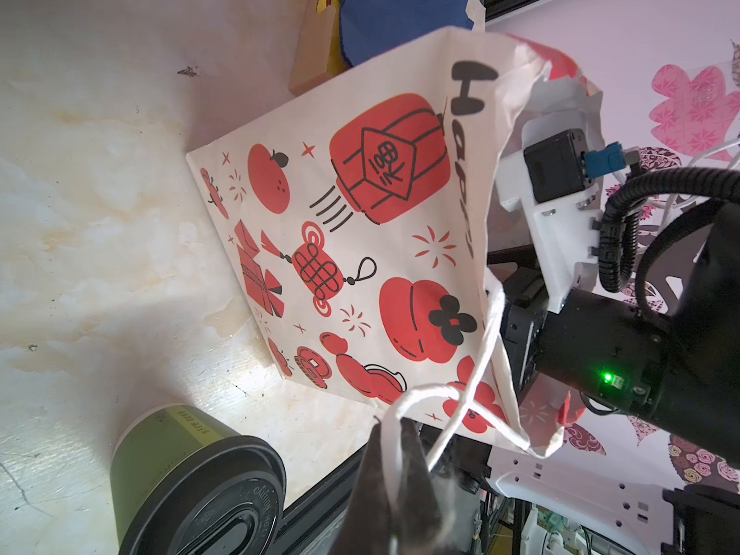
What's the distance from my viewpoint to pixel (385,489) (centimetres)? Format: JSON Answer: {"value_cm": 7}
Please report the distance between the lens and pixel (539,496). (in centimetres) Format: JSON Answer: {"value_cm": 37}
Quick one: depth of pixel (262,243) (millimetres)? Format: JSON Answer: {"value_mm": 228}
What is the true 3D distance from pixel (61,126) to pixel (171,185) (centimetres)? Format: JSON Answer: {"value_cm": 6}
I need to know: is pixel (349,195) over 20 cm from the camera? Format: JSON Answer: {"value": false}
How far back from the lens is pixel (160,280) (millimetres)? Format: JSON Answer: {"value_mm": 253}
